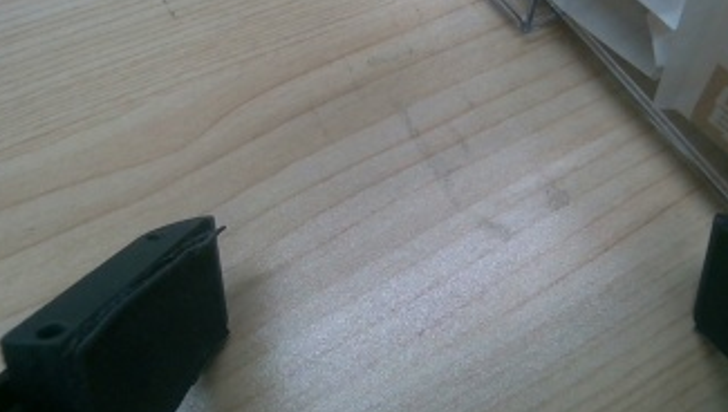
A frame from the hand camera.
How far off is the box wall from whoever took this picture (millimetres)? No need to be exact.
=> About 123 mm.
